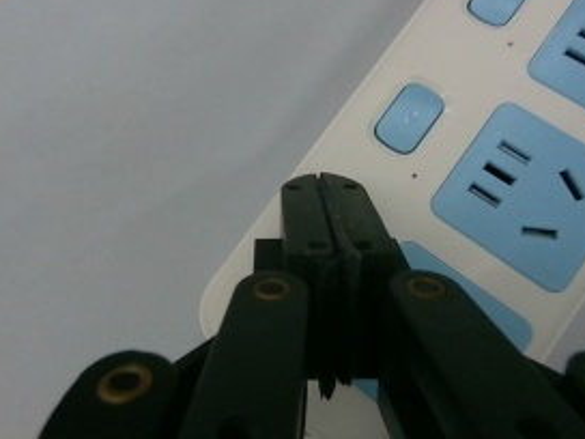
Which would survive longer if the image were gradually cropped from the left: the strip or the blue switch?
the strip

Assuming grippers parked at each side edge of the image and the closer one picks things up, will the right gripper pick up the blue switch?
yes

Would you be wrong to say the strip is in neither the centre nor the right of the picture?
yes

